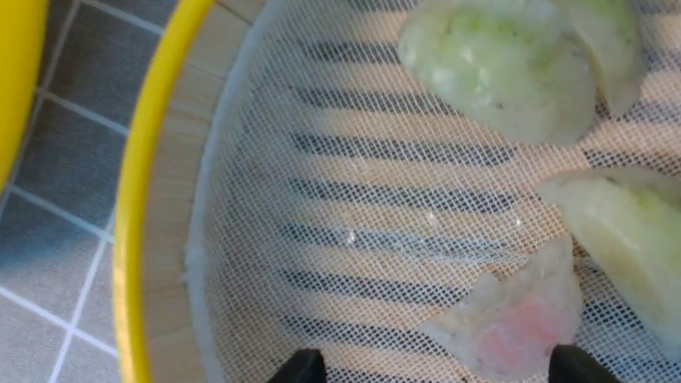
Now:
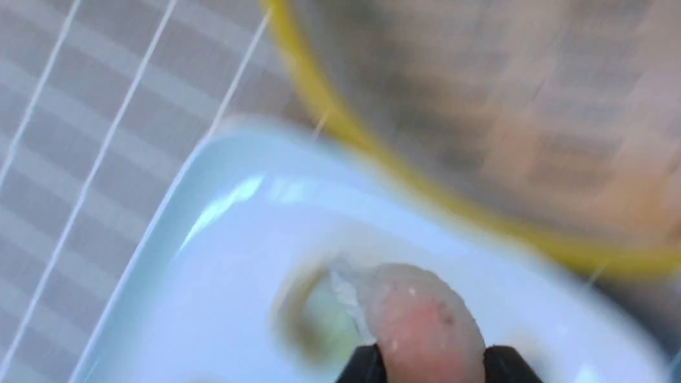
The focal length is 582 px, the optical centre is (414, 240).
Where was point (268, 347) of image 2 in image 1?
out of view
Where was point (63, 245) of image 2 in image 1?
out of view
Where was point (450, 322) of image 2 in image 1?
moved
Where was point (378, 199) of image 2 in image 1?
out of view
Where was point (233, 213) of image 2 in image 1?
out of view
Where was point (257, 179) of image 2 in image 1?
out of view
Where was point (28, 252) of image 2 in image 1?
out of view
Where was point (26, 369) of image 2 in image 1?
out of view
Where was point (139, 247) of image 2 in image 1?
out of view
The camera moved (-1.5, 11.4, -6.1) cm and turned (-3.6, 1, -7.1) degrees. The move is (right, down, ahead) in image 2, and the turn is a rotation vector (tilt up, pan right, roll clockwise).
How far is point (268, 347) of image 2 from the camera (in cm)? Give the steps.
In image 1: out of view, so can't triangulate
Depth by eye ≈ 28.1 cm
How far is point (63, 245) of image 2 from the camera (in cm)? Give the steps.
In image 1: out of view, so can't triangulate
Depth by eye ≈ 30.3 cm
